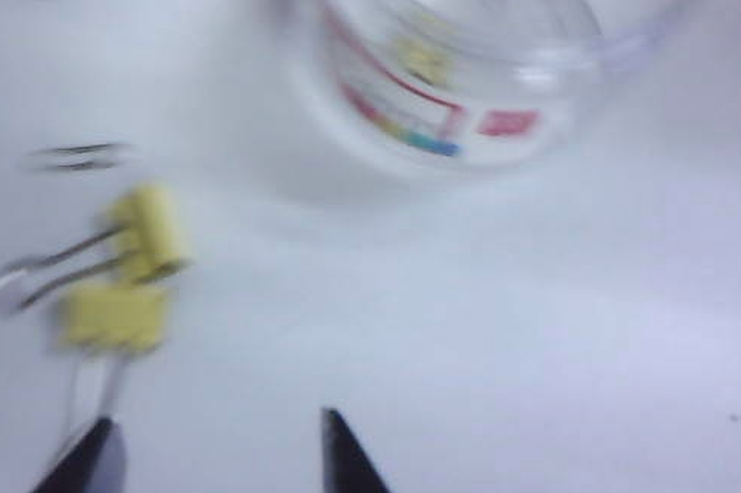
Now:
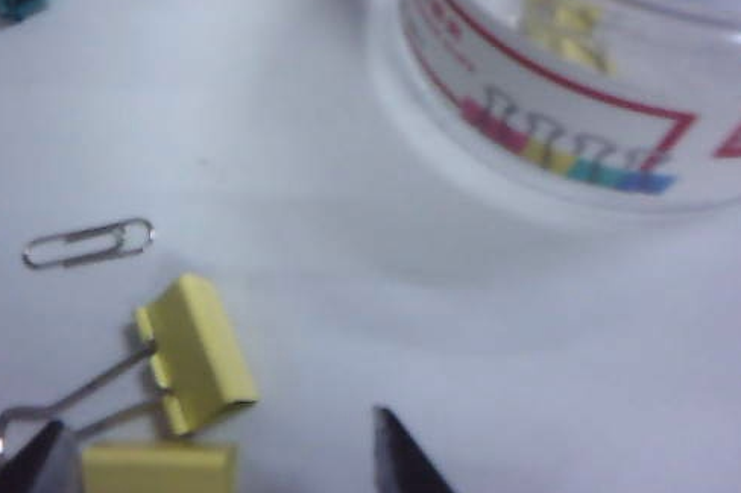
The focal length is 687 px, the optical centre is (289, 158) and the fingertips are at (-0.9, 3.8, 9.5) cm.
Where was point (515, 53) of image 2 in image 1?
[370, 57]
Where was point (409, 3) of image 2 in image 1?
[323, 18]
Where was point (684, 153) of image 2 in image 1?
[459, 129]
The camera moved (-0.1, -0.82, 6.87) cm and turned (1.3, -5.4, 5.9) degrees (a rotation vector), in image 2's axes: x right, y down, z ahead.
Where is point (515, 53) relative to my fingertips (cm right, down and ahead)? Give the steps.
Match in image 1: (370, 57)
Lens distortion: small
Without the rotation = (370, 57) rotated by (-1.3, 5.4, -5.9) degrees = (426, 60)
Parallax in x = 426 - 515 = -89 px
Pixels from centre = 426 - 289 = 137 px
Depth = (focal length × move right - pixels from centre × move ahead) / parallax = (687 × (-0.1) - 137 × 6.87) / (-89) = (-68.7 - 941.19) / (-89) = -1009.89 / (-89) = 11.3 cm
Right of the camera = (x - centre x) × depth / focal length = (515 - 289) × 11.3 / 687 = 3.7 cm
Down from the camera = (y - centre y) × depth / focal length = (53 - 158) × 11.3 / 687 = -1.7 cm
From the fingertips = (right, down, depth) - fingertips = (3.7, -1.7, 11.3) - (-0.9, 3.8, 9.5) = (4.6, -5.5, 1.8) cm
Between the fingers? no
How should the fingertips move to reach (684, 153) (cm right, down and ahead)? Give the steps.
Match in image 1: (459, 129)
Lens distortion: small
Without the rotation = (459, 129) rotated by (-1.3, 5.4, -5.9) degrees = (526, 123)
Parallax in x = 526 - 684 = -158 px
Pixels from centre = 526 - 289 = 237 px
Depth = (focal length × move right - pixels from centre × move ahead) / parallax = (687 × (-0.1) - 237 × 6.87) / (-158) = (-68.7 - 1628.19) / (-158) = -1696.89 / (-158) = 10.7 cm
Right of the camera = (x - centre x) × depth / focal length = (684 - 289) × 10.7 / 687 = 6.2 cm
Down from the camera = (y - centre y) × depth / focal length = (153 - 158) × 10.7 / 687 = -0.1 cm
From the fingertips = (right, down, depth) - fingertips = (6.2, -0.1, 10.7) - (-0.9, 3.8, 9.5) = (7.1, -3.9, 1.2) cm
Between the fingers? no
